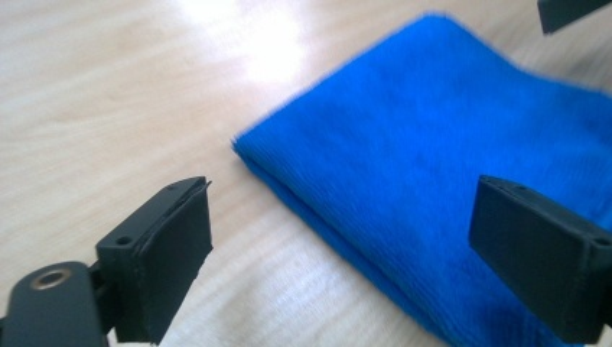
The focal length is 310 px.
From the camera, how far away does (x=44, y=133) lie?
17.2 centimetres

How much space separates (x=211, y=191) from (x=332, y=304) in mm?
77

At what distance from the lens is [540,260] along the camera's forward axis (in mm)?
71

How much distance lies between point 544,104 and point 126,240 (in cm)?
20.3

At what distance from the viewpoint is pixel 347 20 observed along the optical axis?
0.242 meters

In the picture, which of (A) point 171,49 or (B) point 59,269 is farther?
(A) point 171,49

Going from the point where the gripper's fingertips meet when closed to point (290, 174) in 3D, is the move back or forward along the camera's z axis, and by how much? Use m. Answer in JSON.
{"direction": "forward", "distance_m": 0.022}

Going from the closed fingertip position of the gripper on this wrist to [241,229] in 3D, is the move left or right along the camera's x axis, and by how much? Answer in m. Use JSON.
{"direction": "left", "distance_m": 0.039}

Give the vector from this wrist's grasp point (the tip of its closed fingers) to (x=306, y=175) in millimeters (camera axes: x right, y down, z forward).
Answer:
(-9, -7, 21)

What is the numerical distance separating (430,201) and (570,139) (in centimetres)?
8.7

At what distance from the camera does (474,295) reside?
10.8 centimetres

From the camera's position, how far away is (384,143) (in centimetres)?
14.7

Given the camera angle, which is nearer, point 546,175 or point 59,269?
point 59,269

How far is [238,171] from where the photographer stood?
0.523ft

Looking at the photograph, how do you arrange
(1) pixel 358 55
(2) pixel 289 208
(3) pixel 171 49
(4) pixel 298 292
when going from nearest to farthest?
(4) pixel 298 292
(2) pixel 289 208
(1) pixel 358 55
(3) pixel 171 49

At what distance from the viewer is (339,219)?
12.6cm

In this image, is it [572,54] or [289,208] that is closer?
[289,208]

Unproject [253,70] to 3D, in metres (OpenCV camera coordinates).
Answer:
(-0.035, -0.068, 0.206)

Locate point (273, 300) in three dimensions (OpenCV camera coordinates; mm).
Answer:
(-13, 50, 124)

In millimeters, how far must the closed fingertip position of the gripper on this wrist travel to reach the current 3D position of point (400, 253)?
35

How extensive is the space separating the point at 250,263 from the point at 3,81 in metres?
0.204

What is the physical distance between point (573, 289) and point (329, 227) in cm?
8.4

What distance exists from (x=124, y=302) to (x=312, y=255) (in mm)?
82

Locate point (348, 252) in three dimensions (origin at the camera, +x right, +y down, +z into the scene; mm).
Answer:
(17, 33, 130)

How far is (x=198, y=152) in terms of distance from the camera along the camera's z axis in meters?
0.166

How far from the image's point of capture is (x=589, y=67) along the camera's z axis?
213 mm

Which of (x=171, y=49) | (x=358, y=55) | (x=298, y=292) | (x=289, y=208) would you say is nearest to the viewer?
(x=298, y=292)
